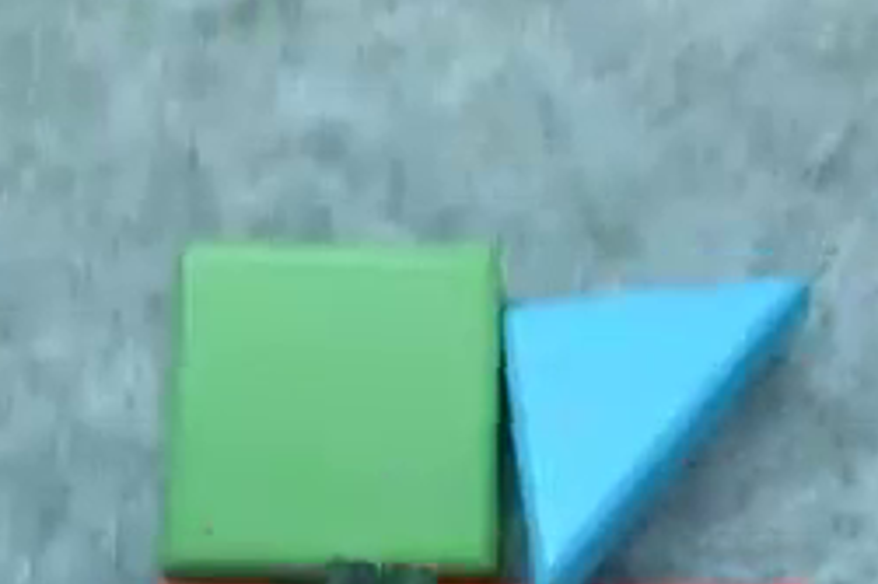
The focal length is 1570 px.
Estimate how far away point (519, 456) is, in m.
0.16
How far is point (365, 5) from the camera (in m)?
0.19
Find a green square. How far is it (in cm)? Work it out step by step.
Position in the image: (334, 365)
Opposite edges: (173, 409), (498, 409)
Apparent size = 498 - 173 = 325 px
Physical size: about 3.4 cm
Depth = focal length * physical size / apparent size = 1570 * 3.4 / 325 = 16.4 cm
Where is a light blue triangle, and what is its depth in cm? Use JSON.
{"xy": [627, 379], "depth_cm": 16.4}
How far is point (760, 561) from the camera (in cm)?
17.1
